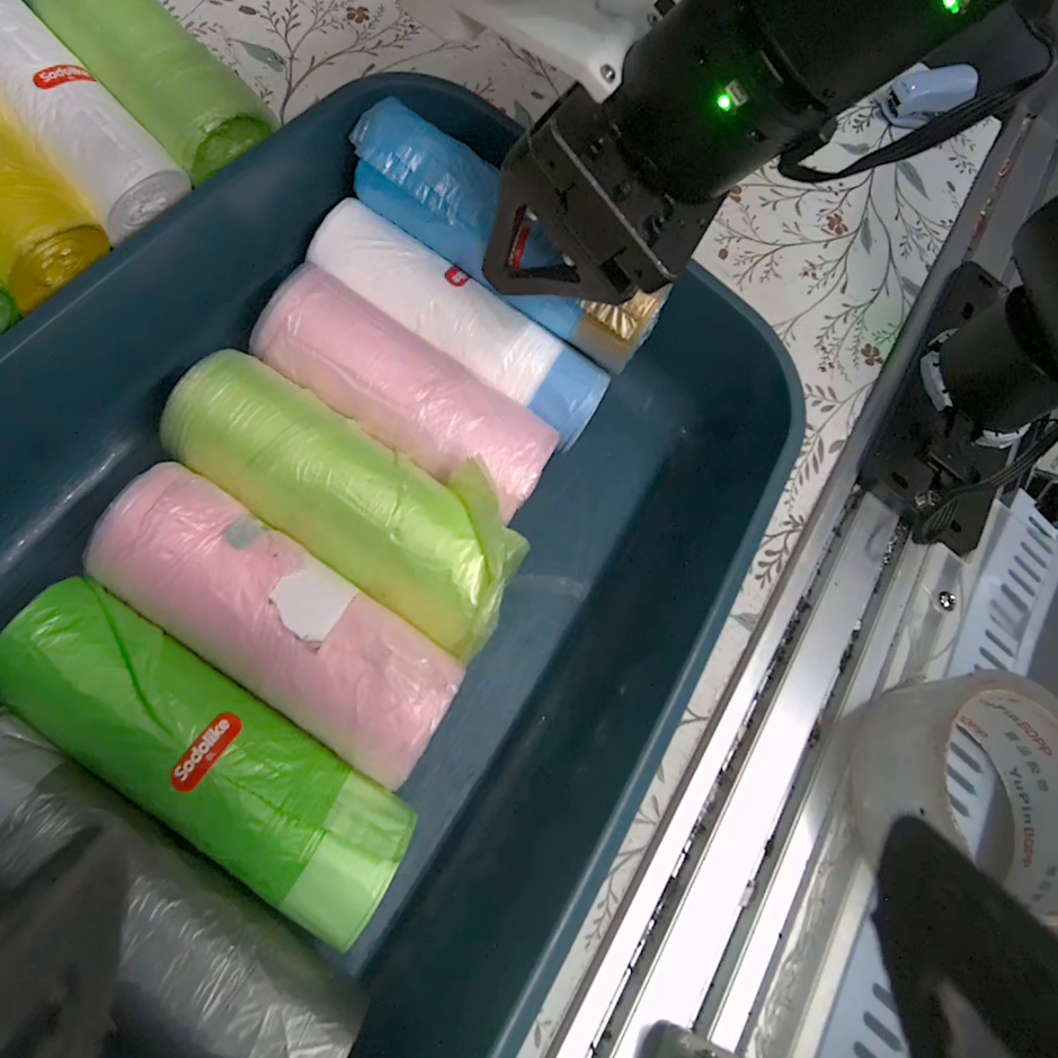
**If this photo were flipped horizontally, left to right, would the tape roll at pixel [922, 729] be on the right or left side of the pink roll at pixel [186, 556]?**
Left

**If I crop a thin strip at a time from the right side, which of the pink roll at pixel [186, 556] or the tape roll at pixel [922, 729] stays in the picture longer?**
The pink roll

